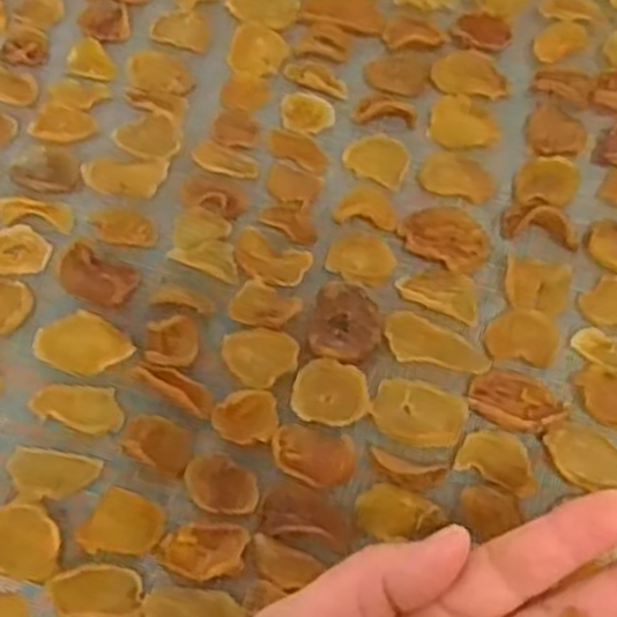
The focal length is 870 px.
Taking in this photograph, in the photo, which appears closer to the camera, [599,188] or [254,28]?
[599,188]

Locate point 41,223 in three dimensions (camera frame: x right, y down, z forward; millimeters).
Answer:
(-114, -36, 379)

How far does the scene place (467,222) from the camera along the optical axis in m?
0.361

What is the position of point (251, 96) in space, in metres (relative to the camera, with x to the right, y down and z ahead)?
(-0.026, -0.097, 0.400)

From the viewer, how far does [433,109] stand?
38.8 centimetres

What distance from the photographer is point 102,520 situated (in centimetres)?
32.2

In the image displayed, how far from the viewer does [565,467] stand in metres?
0.321

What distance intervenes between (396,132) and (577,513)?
20.3 cm

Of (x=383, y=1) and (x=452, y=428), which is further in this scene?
(x=383, y=1)

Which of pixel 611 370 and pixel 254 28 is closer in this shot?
pixel 611 370

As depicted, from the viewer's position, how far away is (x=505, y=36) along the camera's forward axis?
0.398m

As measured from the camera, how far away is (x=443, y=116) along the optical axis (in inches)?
15.24

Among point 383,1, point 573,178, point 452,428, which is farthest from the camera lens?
point 383,1

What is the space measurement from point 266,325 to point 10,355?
0.333 feet

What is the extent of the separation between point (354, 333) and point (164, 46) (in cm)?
17.6

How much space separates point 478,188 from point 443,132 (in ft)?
0.107

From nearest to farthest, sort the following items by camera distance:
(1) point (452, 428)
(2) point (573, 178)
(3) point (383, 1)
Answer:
1. (1) point (452, 428)
2. (2) point (573, 178)
3. (3) point (383, 1)

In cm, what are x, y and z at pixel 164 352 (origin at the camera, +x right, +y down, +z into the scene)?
(-5.6, 1.7, 34.5)

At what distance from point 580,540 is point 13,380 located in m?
0.224

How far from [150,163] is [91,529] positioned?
0.522 feet

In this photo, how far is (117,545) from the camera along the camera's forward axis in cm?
31.8

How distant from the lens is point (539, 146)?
1.233 feet

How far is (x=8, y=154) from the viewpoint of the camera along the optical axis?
1.303 feet
